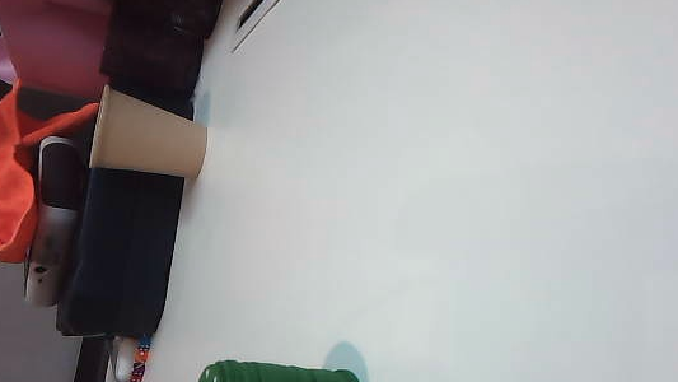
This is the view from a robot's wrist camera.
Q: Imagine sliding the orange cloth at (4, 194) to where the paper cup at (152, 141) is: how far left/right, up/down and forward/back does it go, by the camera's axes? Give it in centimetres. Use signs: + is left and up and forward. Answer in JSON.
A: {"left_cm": -17.8, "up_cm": 3.6, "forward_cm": -8.0}
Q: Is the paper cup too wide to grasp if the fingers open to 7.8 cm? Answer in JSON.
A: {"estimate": false}
